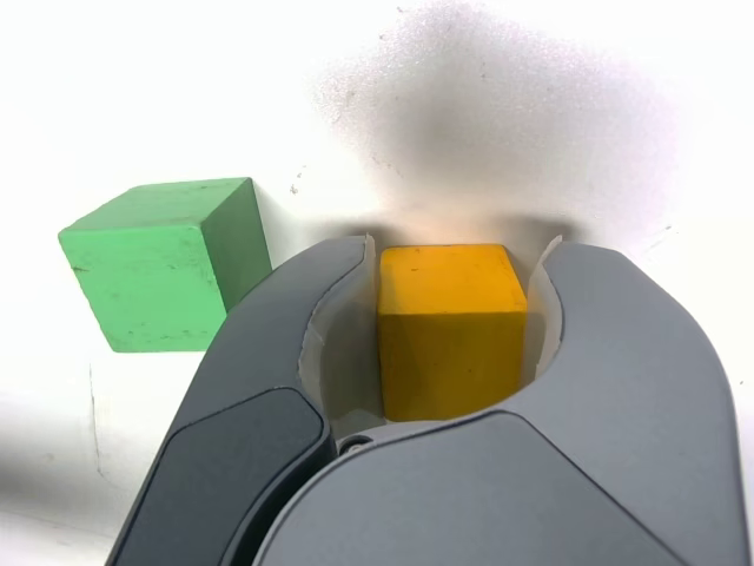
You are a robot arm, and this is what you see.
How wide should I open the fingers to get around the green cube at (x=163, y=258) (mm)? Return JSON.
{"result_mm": 54}
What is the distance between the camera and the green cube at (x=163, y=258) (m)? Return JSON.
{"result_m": 0.119}
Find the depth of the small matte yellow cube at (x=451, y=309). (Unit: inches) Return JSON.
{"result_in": 4.6}
